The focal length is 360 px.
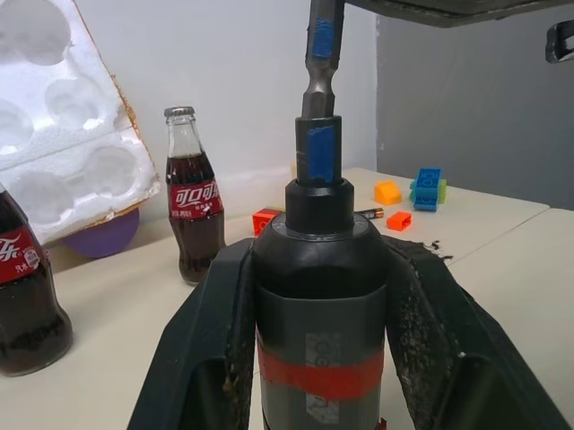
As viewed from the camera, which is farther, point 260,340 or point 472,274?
point 472,274

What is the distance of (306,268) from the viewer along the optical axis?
0.253 ft

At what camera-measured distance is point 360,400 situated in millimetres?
88

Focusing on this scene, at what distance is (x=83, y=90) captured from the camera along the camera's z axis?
0.403m

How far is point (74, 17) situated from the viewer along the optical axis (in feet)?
1.274

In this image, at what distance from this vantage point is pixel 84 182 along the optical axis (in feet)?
1.341

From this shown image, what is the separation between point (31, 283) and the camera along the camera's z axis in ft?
0.856

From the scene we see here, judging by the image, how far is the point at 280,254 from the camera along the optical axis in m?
0.080

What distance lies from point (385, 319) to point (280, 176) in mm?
551

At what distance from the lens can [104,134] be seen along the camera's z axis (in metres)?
0.414

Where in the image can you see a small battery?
[372, 213]

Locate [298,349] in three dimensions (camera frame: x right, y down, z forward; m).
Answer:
(0.003, 0.031, 0.082)

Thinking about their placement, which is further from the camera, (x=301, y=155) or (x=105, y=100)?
(x=105, y=100)

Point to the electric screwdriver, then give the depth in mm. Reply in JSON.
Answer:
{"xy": [322, 296], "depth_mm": 78}

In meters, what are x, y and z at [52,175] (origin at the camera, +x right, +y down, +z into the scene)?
(-0.259, -0.046, 0.388)

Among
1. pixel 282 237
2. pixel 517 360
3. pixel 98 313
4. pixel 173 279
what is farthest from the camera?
pixel 173 279

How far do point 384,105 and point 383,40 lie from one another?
135 mm

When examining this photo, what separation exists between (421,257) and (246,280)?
3.9 centimetres

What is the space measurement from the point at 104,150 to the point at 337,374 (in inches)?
16.51
